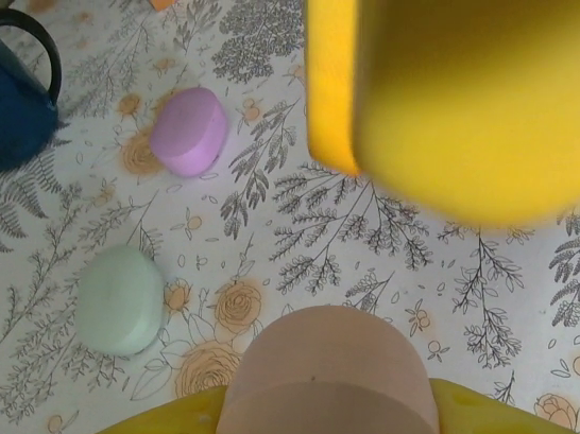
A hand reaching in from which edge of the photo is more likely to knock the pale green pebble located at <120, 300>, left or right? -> left
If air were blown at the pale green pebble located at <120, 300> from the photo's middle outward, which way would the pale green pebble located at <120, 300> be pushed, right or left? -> left
